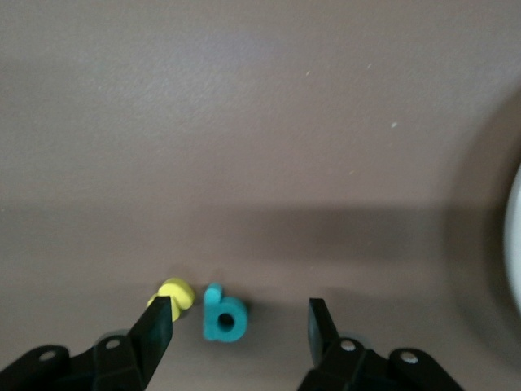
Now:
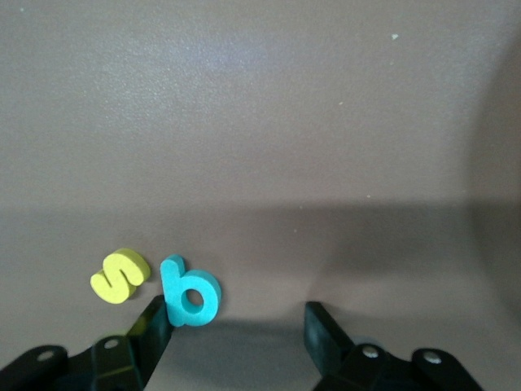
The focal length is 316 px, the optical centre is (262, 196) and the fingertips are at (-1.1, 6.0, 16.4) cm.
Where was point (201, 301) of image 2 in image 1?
[233, 322]
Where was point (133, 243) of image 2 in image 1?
[182, 276]
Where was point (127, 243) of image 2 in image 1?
[177, 274]
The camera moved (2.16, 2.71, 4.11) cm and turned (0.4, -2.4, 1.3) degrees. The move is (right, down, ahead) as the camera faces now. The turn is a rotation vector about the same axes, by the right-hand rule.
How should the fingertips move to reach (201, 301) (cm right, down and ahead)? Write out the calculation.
Match in image 1: (233, 322)
Lens distortion: small
Corrected for the turn = (233, 322) rotated by (-0.4, 2.4, -1.3) degrees = (249, 325)
Parallax in x = 249 - 201 = 48 px
Pixels from centre = 249 - 262 = -13 px
Depth = (focal length × move right - pixels from centre × move ahead) / parallax = (316 × 2.16 - (-13) × 4.11) / 48 = (682.56 - (-53.43)) / 48 = 735.99 / 48 = 15.3 cm
Right of the camera = (x - centre x) × depth / focal length = (201 - 262) × 15.3 / 316 = -3.0 cm
Down from the camera = (y - centre y) × depth / focal length = (301 - 196) × 15.3 / 316 = 5.1 cm
Offset = (right, down, depth) - fingertips = (-3.0, 5.1, 15.3) - (-1.1, 6.0, 16.4) = (-1.9, -0.9, -1.1) cm
Between the fingers? maybe
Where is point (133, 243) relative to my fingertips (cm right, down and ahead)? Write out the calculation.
Match in image 1: (182, 276)
Lens distortion: small
Corrected for the turn = (182, 276) rotated by (-0.4, 2.4, -1.3) degrees = (198, 279)
Parallax in x = 198 - 133 = 65 px
Pixels from centre = 198 - 262 = -64 px
Depth = (focal length × move right - pixels from centre × move ahead) / parallax = (316 × 2.16 - (-64) × 4.11) / 65 = (682.56 - (-263.04)) / 65 = 945.6 / 65 = 14.5 cm
Right of the camera = (x - centre x) × depth / focal length = (133 - 262) × 14.5 / 316 = -5.9 cm
Down from the camera = (y - centre y) × depth / focal length = (243 - 196) × 14.5 / 316 = 2.2 cm
Offset = (right, down, depth) - fingertips = (-5.9, 2.2, 14.5) - (-1.1, 6.0, 16.4) = (-4.8, -3.8, -1.9) cm
Between the fingers? no
